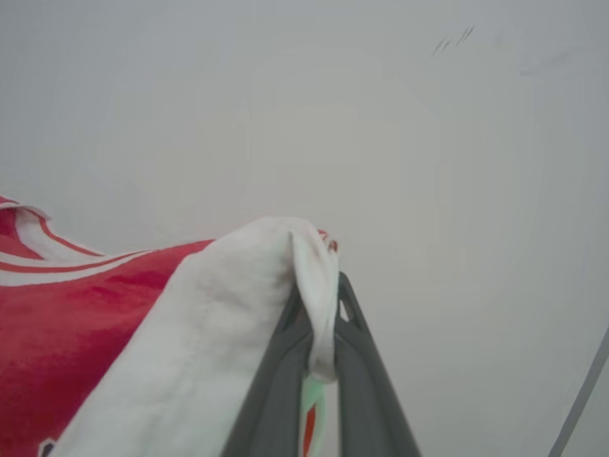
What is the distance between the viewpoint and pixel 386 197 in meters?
0.435

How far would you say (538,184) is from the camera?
1.326ft

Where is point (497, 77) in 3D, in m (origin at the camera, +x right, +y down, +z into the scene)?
(0.260, -0.204, 0.407)

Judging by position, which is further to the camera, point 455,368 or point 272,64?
point 272,64

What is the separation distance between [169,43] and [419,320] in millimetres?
521

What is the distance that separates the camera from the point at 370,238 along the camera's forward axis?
437 millimetres

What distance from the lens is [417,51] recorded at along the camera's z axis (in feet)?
1.374

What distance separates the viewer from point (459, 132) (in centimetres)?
41.8

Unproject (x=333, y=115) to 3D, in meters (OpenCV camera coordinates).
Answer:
(0.041, -0.158, 0.440)

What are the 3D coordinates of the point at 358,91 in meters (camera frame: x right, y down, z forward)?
(0.074, -0.190, 0.433)

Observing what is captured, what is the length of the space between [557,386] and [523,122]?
33.2cm

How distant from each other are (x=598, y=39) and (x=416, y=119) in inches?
10.44

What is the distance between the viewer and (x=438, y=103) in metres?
0.420

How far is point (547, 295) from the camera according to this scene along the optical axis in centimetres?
34.9

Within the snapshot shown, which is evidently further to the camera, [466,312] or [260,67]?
[260,67]

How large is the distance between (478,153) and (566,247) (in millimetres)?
166

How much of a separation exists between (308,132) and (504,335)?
359 millimetres

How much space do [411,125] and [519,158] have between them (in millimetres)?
150

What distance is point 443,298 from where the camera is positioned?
14.50 inches

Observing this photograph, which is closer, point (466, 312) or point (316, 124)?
point (466, 312)

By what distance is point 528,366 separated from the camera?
35.1cm
